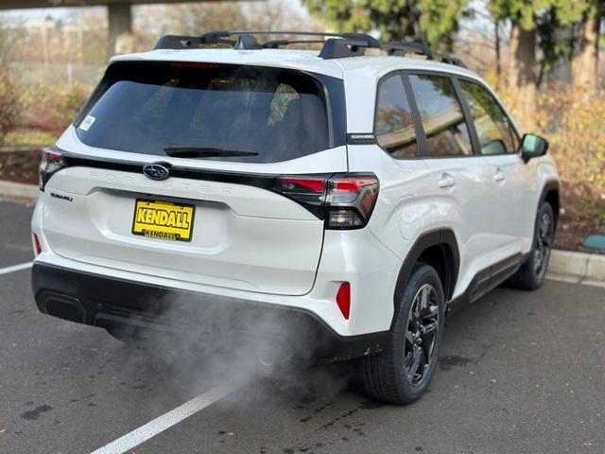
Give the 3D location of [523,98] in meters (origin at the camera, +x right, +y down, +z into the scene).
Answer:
(3.32, -1.93, 11.18)

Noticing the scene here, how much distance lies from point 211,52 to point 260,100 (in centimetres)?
53

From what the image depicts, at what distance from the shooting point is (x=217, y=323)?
10.9 ft

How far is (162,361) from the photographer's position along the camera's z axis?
441cm

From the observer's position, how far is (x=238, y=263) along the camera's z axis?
10.8 ft

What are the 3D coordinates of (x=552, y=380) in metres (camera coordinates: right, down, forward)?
(1.46, 0.89, 4.33)

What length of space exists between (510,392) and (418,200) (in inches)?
50.2

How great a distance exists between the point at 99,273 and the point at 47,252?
41 centimetres

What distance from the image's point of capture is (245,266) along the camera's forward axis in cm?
329

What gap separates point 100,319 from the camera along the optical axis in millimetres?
3596

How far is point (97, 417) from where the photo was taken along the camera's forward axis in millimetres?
3711

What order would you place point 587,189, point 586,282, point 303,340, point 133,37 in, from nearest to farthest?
1. point 303,340
2. point 586,282
3. point 587,189
4. point 133,37

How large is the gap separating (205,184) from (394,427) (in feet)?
5.01

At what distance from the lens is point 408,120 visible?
3.99 meters

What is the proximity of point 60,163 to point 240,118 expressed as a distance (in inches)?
38.6

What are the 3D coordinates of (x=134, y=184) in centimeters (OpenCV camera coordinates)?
(-78, -19, 344)

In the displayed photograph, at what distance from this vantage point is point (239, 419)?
3.71 metres

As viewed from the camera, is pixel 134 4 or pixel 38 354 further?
pixel 134 4

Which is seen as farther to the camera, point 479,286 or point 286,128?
point 479,286

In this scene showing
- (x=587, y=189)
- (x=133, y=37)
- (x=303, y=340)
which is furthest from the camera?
(x=133, y=37)

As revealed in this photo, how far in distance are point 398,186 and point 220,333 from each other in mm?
1084

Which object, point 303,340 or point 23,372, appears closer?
point 303,340

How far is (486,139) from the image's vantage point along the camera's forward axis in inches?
198
